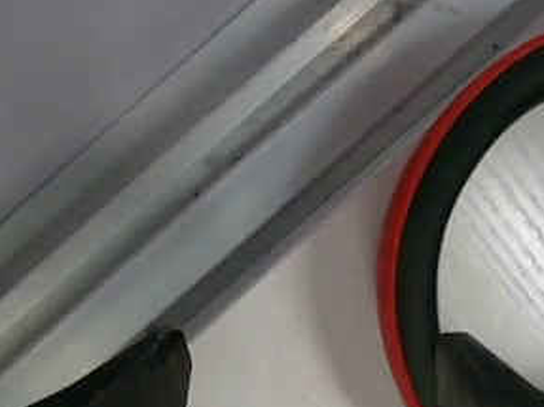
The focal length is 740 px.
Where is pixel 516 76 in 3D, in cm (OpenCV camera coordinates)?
(7.0, -3.6, 21.1)

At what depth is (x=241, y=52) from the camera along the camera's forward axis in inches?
9.98

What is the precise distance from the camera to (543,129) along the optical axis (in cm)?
24.3

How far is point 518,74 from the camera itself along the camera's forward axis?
0.211 metres

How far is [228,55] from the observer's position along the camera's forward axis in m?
0.254

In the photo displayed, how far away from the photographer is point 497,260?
0.246m

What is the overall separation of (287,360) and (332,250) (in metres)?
0.040

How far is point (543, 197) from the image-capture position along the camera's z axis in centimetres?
24.5

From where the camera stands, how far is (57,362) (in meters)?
0.250

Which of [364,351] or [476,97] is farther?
[364,351]

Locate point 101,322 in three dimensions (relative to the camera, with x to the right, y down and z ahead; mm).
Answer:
(-57, 40, 251)

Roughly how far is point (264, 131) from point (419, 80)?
0.178ft

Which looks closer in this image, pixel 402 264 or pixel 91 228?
pixel 402 264

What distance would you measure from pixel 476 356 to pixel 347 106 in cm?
13.8

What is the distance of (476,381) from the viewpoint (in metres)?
0.110

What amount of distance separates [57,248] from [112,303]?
0.026 metres

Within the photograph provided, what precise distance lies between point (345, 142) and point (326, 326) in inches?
2.42

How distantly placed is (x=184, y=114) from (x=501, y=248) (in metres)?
0.117

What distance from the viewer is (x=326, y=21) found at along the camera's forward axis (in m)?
0.251

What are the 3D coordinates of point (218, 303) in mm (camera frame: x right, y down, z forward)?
(-17, 33, 246)

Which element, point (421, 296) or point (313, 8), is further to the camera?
point (313, 8)
